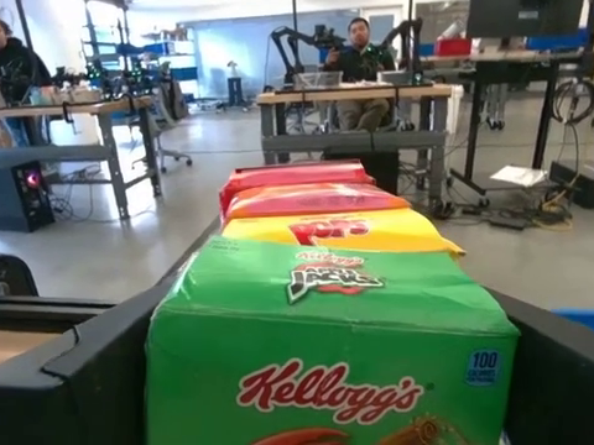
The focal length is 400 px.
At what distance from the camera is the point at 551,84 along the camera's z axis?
9.054 feet

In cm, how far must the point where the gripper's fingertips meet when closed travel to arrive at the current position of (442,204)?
280.1

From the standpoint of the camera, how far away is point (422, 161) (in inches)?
113.09

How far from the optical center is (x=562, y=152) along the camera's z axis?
11.216ft

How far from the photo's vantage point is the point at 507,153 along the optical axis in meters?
3.75

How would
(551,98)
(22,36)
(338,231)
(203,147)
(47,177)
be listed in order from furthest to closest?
(203,147) > (22,36) > (47,177) > (551,98) > (338,231)

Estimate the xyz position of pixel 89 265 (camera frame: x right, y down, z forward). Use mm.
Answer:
(-1232, 254, 2331)

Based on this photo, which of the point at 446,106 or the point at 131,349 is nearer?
the point at 131,349

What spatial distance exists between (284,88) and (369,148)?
0.78 m

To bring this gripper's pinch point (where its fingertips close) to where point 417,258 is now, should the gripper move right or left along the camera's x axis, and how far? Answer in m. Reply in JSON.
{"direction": "right", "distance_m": 0.024}

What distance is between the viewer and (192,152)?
4.83m

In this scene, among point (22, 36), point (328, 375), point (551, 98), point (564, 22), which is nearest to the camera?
point (328, 375)

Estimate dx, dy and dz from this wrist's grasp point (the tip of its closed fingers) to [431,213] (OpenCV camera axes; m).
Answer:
(0.900, -0.082, 2.631)

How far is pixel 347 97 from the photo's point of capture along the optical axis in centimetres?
254.8

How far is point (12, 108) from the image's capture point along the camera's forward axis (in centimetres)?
279.7

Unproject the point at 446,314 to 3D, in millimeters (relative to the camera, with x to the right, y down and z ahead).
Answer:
(29, 18, 79)

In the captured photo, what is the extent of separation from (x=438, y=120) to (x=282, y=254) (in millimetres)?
2811

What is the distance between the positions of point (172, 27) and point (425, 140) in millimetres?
3981

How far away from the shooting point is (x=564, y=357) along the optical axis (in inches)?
2.80

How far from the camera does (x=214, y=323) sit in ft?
0.24

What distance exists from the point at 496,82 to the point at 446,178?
2.504ft

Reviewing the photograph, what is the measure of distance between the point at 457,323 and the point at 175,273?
7.275 feet

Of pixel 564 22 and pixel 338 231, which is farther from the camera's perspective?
pixel 564 22

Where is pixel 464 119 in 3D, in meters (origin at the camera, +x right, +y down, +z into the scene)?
(1.603, -0.989, 3.885)

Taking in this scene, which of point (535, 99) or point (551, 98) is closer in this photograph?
point (551, 98)

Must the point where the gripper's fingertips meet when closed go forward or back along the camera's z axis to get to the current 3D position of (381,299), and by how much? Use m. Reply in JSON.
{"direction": "back", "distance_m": 0.029}

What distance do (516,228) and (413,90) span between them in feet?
3.44
